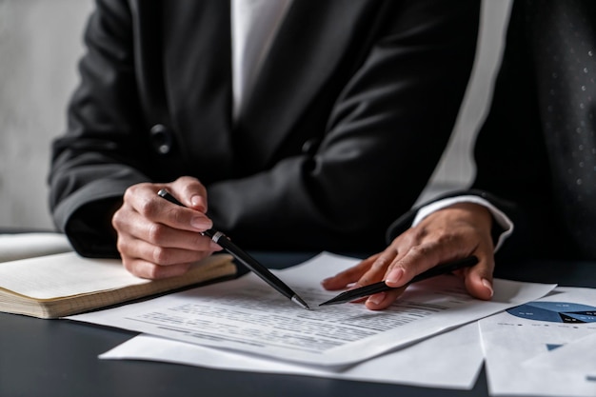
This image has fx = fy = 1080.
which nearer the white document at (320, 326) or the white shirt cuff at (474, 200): The white document
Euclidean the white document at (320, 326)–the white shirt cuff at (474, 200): 26 centimetres
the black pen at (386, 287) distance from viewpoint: 77 centimetres
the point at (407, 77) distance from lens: 105 centimetres
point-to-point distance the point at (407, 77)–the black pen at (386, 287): 33 centimetres
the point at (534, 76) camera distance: 103 centimetres
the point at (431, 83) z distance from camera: 104 centimetres
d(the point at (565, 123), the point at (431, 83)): 13 centimetres
